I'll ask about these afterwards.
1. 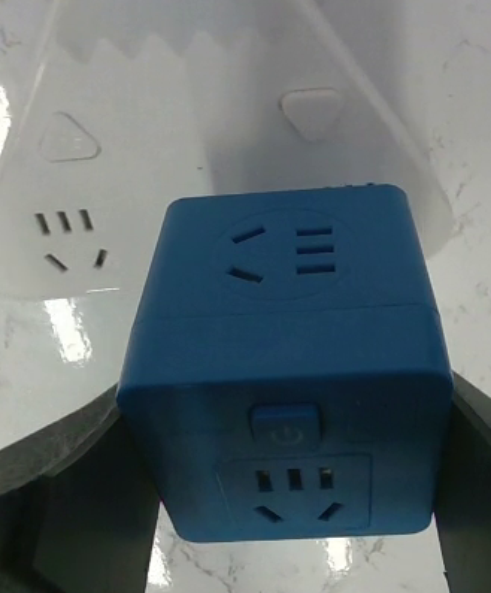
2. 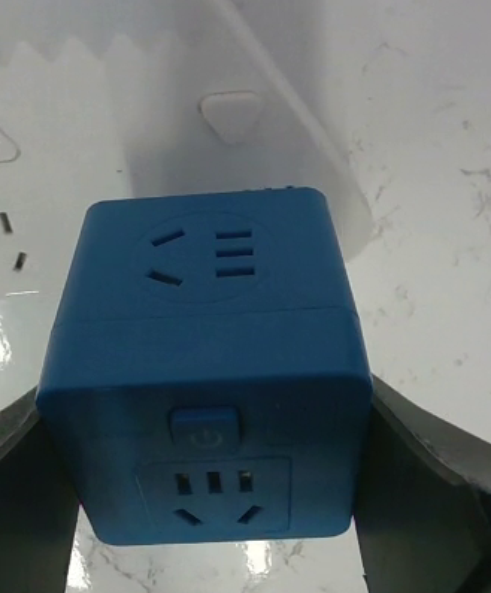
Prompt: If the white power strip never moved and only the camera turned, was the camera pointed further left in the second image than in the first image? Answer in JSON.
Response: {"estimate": "no"}

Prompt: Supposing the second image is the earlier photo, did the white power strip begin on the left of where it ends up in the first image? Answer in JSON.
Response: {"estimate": "yes"}

